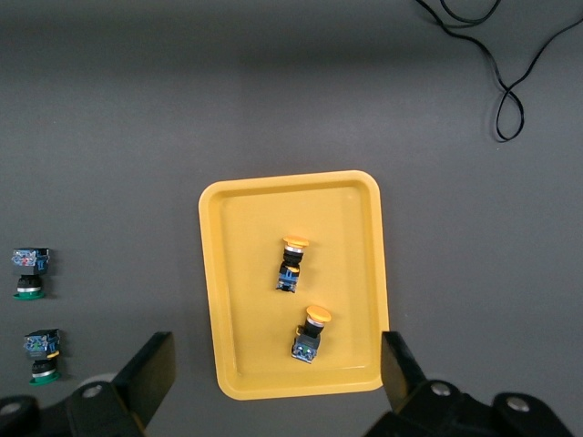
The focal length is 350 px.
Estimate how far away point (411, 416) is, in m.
0.09
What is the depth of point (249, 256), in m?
0.55
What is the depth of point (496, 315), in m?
0.55
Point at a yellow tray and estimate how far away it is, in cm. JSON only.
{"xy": [246, 274], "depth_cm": 55.2}
